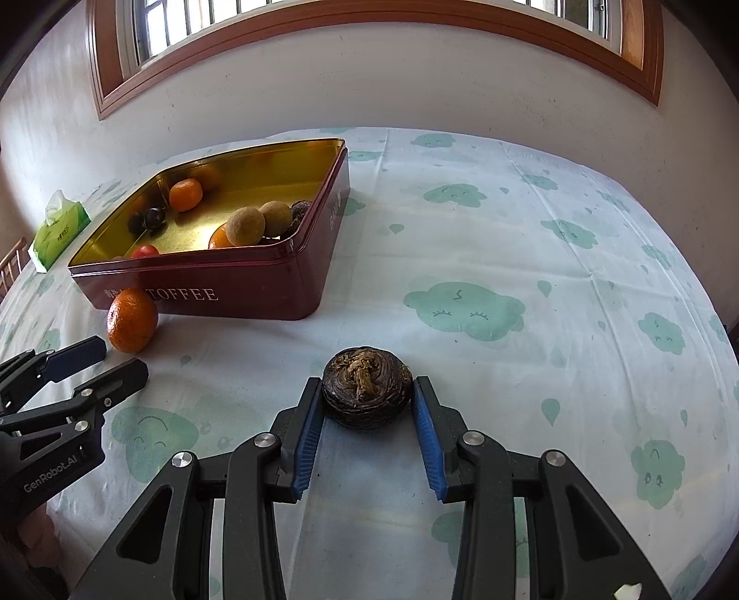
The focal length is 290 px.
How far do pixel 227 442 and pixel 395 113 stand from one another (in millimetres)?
593

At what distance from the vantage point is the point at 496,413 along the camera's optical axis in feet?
0.389

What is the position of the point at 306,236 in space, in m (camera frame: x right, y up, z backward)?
(-0.030, 0.038, -0.135)

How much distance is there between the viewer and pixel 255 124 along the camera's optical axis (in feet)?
1.663

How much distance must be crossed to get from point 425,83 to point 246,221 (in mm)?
501

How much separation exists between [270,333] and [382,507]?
0.350ft

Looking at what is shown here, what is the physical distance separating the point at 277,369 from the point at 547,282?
18.3 centimetres

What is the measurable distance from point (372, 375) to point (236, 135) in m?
0.689

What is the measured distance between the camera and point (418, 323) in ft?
0.503

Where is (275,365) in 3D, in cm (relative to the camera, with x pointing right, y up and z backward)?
(-4.8, -2.7, -14.0)

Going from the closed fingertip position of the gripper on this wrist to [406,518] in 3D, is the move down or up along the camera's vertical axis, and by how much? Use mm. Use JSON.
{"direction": "down", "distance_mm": 45}

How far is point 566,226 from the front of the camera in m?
0.221

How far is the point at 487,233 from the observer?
20.8cm

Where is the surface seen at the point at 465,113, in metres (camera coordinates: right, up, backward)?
(0.193, 0.396, -0.437)

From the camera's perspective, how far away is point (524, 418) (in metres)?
0.115

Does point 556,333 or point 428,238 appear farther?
point 428,238

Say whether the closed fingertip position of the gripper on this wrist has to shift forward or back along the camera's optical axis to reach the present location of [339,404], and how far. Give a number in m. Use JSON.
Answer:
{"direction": "back", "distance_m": 0.023}

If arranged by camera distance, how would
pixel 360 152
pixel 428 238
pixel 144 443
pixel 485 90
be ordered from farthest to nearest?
pixel 485 90, pixel 360 152, pixel 428 238, pixel 144 443

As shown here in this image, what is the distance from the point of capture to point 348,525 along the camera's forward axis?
3.55 inches

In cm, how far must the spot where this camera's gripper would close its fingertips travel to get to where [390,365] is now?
2.3

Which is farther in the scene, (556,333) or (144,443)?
(556,333)

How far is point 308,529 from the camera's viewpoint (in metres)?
0.089

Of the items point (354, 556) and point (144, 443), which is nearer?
point (354, 556)

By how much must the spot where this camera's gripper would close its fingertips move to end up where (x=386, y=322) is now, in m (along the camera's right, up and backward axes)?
(0.009, 0.031, -0.026)

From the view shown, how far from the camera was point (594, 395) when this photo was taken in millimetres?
117

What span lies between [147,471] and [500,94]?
2.280 feet

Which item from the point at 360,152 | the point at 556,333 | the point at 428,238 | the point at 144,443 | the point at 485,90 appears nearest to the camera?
the point at 144,443
